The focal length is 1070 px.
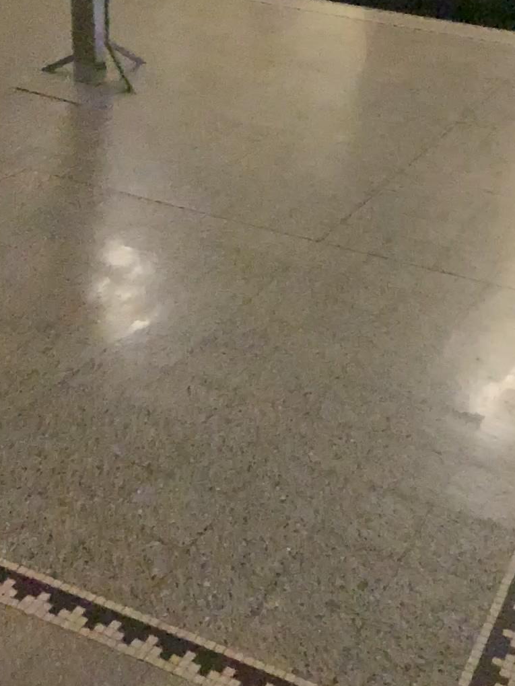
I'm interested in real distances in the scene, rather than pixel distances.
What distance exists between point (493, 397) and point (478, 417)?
4.5 inches

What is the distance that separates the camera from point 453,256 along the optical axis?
11.7ft

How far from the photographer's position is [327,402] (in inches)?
107

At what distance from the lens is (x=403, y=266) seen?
347cm

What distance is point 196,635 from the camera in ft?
6.55

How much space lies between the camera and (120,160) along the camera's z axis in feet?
13.7

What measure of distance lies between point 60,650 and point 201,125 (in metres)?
3.04

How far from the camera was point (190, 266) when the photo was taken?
3.39 metres

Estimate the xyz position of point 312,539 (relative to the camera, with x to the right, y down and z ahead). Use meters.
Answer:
(0.12, 0.41, 2.26)

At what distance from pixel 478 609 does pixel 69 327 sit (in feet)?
4.73

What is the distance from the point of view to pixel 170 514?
2306 millimetres

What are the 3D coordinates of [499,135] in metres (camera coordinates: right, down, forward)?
(1.07, -0.92, 4.70)

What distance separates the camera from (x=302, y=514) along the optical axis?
2330mm

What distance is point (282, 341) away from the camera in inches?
118

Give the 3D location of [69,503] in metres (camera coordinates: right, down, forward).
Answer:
(-0.40, 0.35, 2.32)
